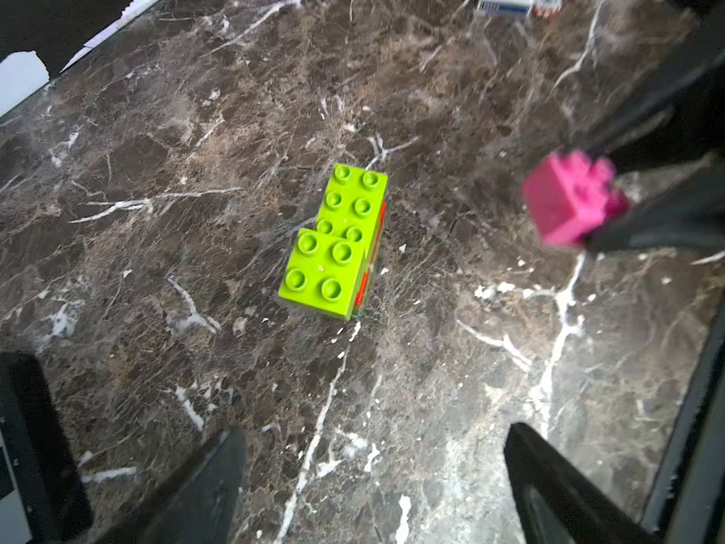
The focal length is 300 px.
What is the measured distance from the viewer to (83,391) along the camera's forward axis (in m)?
0.260

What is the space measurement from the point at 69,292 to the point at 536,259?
437mm

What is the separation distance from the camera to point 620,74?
0.356 meters

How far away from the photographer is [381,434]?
0.247 meters

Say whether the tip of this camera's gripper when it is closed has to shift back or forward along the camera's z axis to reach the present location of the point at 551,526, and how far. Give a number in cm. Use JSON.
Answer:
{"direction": "back", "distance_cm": 1.8}

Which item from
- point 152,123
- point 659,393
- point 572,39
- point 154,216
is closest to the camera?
point 659,393

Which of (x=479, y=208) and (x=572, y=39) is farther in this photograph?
(x=572, y=39)

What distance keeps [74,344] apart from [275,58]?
351 millimetres

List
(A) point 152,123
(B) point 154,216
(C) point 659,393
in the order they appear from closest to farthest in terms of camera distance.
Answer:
(C) point 659,393 → (B) point 154,216 → (A) point 152,123

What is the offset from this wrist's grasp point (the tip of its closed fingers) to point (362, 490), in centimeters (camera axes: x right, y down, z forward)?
(-0.2, 10.7, 14.0)

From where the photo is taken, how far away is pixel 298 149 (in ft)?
1.082

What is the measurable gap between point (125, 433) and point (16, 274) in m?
0.185

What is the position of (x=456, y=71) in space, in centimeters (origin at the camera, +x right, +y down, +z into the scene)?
(11.4, -22.7, 36.0)

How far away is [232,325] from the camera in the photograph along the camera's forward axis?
27.4 cm

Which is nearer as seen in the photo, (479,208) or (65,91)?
(479,208)

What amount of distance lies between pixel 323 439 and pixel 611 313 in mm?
273

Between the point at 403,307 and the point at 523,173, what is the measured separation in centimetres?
18.9

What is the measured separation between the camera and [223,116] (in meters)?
0.345

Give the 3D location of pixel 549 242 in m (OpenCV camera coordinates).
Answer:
(0.082, -0.012, 0.132)

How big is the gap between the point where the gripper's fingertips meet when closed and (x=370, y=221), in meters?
0.098

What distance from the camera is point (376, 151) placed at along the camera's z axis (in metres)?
0.327

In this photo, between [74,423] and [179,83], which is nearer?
[74,423]

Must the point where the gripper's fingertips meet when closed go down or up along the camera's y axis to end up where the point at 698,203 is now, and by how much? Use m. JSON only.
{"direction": "up", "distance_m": 0.070}

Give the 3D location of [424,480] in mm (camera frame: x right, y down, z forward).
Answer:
(48, 150, 237)

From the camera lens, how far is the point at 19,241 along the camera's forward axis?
30.2 cm

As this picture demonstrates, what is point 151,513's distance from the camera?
0.064 m

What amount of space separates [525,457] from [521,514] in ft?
0.056
